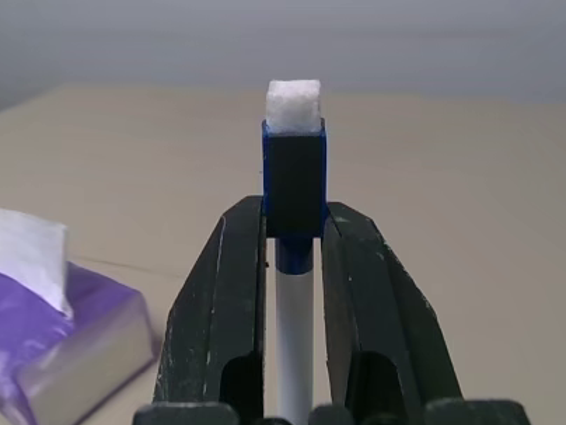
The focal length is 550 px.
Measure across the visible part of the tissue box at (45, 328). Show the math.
Actual size ≈ 11.3 cm
Endpoints: (0, 274), (104, 399)
Size in the image = sqrt((104 - 0)^2 + (399 - 274)^2) = 163 px
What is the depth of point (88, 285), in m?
0.374
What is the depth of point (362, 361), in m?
0.080
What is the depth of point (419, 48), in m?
1.246
